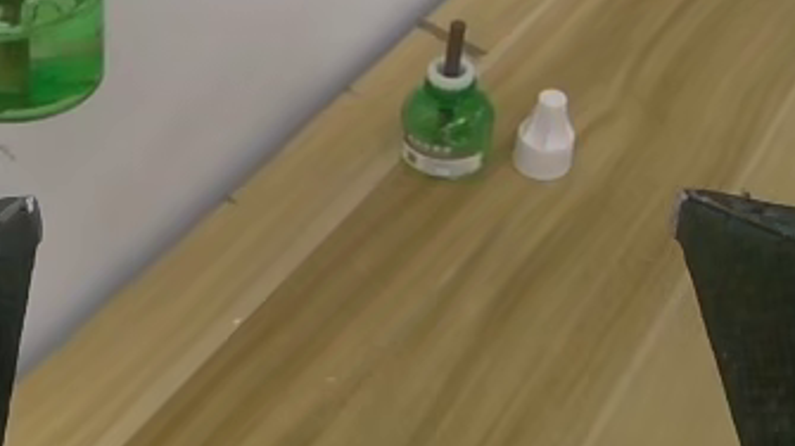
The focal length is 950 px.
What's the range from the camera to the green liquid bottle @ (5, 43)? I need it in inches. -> 7.9 inches.
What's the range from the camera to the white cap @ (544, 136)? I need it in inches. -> 16.7 inches.
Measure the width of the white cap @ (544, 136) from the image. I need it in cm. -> 2.6 centimeters.
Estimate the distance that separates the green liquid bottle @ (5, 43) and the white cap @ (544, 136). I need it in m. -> 0.288 meters.
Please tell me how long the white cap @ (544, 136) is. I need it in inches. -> 1.7 inches.
